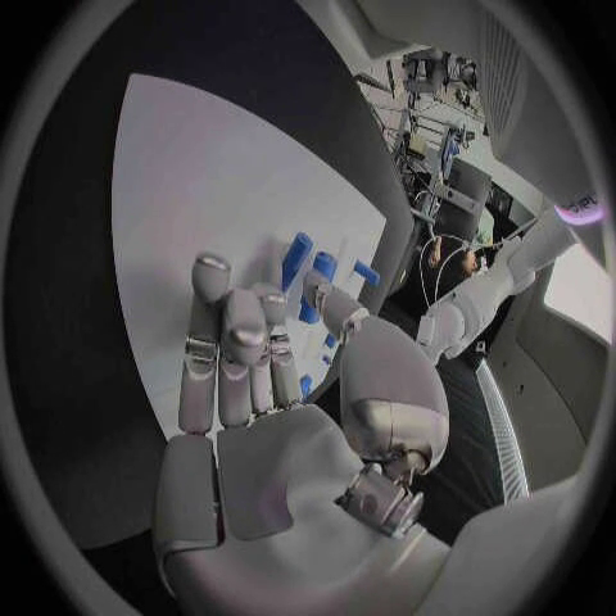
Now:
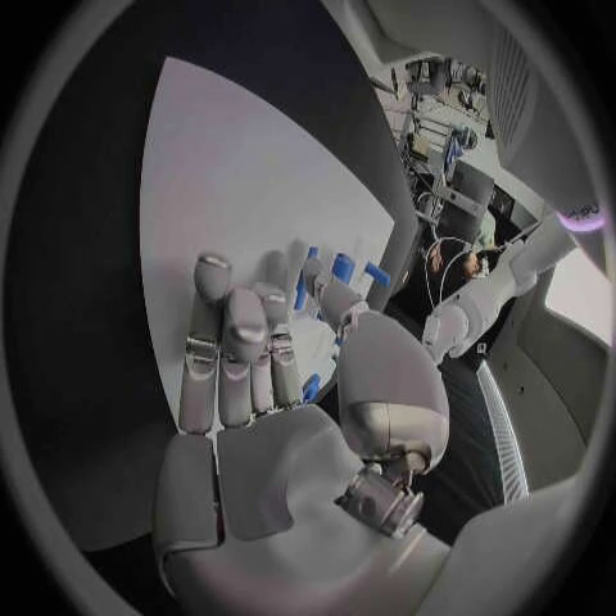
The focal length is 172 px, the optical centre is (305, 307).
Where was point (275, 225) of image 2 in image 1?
[252, 228]
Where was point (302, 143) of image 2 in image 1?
[278, 144]
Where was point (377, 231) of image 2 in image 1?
[368, 231]
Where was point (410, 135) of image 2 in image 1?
[406, 133]
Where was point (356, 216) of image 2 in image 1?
[342, 215]
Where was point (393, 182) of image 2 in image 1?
[383, 181]
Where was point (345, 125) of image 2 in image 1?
[327, 123]
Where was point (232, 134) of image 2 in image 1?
[204, 141]
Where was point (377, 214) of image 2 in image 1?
[368, 214]
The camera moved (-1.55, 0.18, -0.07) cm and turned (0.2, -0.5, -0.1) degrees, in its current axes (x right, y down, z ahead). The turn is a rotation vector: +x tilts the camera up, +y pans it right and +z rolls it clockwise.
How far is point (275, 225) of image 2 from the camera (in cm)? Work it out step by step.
Same point in image 1: (252, 228)
Lens distortion: too large to triangulate
Depth by eye: about 12.0 cm
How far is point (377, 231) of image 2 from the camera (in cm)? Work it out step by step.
Same point in image 1: (368, 231)
Lens distortion: too large to triangulate
Depth by eye: about 26.8 cm
